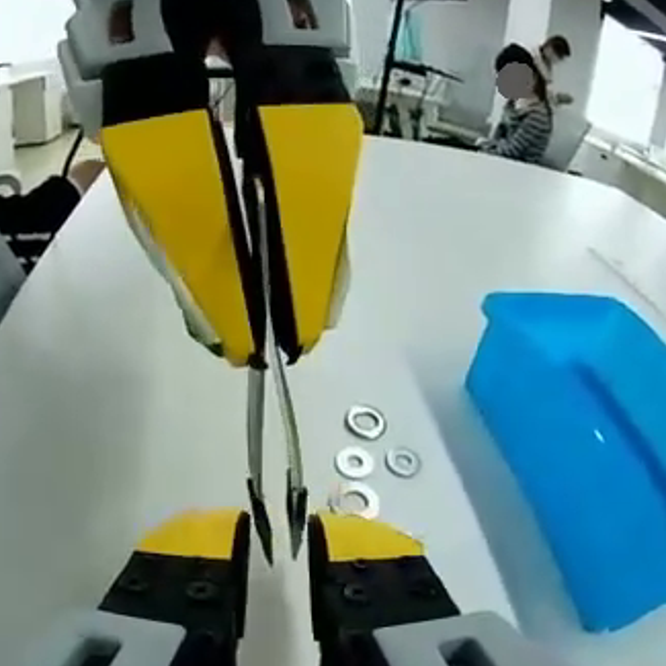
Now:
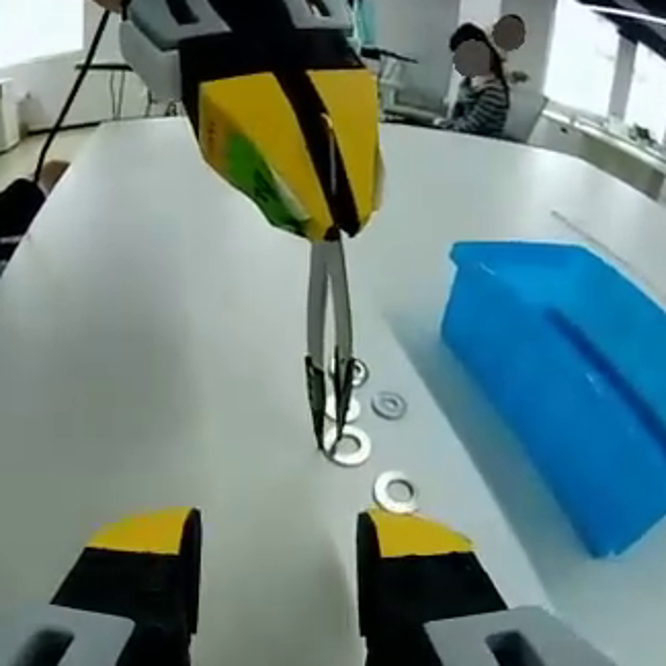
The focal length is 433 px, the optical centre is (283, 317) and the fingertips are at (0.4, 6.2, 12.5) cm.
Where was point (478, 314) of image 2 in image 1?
[504, 370]
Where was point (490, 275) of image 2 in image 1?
[520, 330]
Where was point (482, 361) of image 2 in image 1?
[503, 420]
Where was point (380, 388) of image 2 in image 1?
[396, 443]
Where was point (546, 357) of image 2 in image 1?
[567, 418]
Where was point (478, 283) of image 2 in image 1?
[507, 338]
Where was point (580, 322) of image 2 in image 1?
[608, 380]
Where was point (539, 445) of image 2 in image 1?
[552, 517]
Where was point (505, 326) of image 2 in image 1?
[530, 384]
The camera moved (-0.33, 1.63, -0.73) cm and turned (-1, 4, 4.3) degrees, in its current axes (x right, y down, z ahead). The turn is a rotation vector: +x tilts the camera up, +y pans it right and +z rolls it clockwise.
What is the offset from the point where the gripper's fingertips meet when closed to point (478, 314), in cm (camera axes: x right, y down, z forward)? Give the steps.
In image 1: (504, 370)
Lens distortion: too large to triangulate
Depth by eye ~ 19.5 cm
Right of the camera ~ 9.5 cm
Down from the camera ~ -0.2 cm
From the fingertips = (right, down, depth) - fingertips = (9.5, -0.2, 19.5) - (0.4, 6.2, 12.5) = (9.1, -6.4, 7.0) cm
Between the fingers? no
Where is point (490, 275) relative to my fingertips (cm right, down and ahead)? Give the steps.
In image 1: (520, 330)
Lens distortion: too large to triangulate
Depth by eye ~ 18.1 cm
Right of the camera ~ 9.5 cm
Down from the camera ~ -1.9 cm
From the fingertips = (right, down, depth) - fingertips = (9.5, -1.9, 18.1) - (0.4, 6.2, 12.5) = (9.1, -8.1, 5.6) cm
Between the fingers? no
